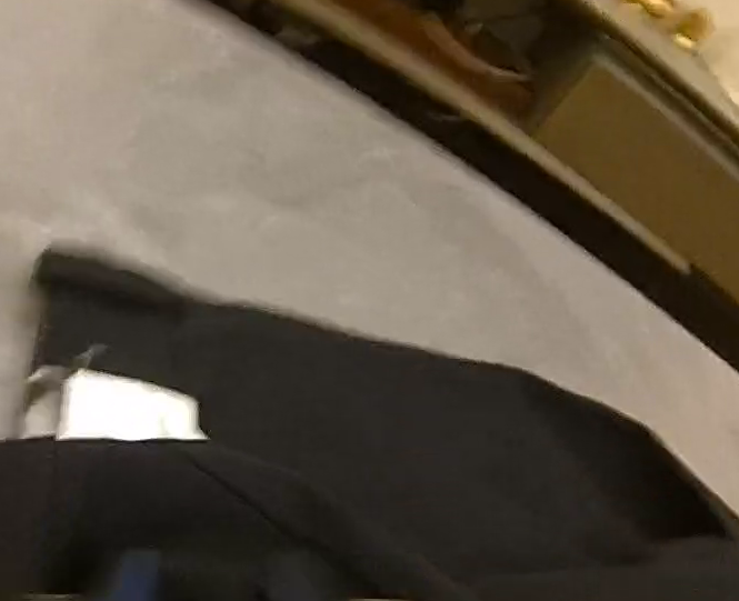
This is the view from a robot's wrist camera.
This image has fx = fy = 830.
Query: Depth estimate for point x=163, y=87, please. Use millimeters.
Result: Point x=163, y=87 sits about 364 millimeters away.
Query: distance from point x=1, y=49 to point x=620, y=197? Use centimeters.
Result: My estimate is 133.3 centimeters.
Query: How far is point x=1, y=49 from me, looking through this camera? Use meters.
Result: 0.324 meters.
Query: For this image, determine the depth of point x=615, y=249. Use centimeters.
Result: Looks like 164.5 centimeters.
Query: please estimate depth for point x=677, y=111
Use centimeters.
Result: Close to 139.7 centimeters.
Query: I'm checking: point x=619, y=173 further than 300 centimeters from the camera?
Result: Nope
